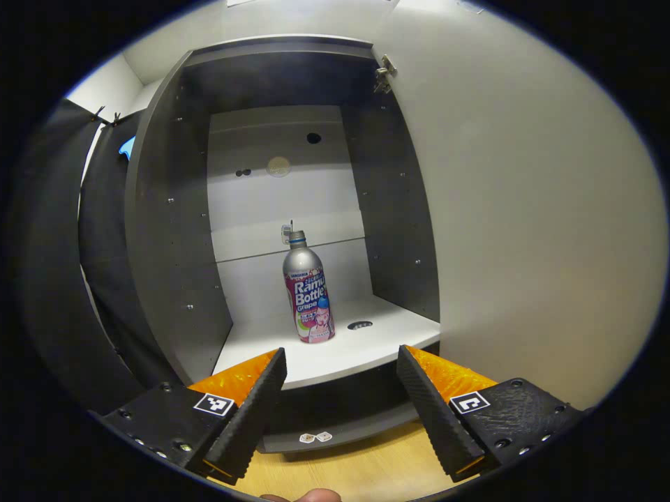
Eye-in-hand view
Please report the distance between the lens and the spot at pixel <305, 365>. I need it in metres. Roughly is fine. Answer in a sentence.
The spot at pixel <305, 365> has a depth from the camera of 0.24 m.

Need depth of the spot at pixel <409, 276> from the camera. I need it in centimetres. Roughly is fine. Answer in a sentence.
The z-distance from the camera to the spot at pixel <409, 276> is 36 cm.

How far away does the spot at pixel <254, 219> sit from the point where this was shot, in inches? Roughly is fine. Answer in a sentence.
The z-distance from the camera to the spot at pixel <254, 219> is 18 in.

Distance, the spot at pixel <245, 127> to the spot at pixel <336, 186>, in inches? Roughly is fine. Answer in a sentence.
Measured in 3D, the distance from the spot at pixel <245, 127> to the spot at pixel <336, 186> is 12 in.

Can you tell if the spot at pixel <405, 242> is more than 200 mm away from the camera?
Yes

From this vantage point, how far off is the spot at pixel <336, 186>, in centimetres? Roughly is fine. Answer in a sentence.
The camera is separated from the spot at pixel <336, 186> by 51 cm.

